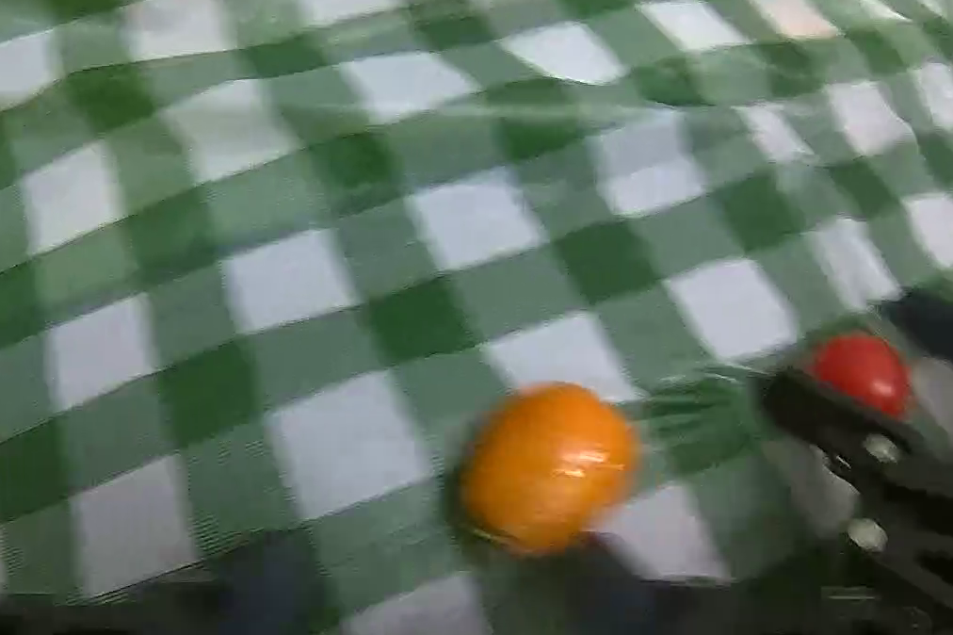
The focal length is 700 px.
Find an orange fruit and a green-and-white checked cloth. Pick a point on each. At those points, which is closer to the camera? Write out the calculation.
Orange fruit: at (556, 455), depth ≈ 15.4 cm
Green-and-white checked cloth: at (174, 132), depth ≈ 20.4 cm
Comparison: 15.4 < 20.4
Answer: orange fruit
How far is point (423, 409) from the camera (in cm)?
18.1
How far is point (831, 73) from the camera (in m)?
0.237
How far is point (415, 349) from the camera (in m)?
0.189
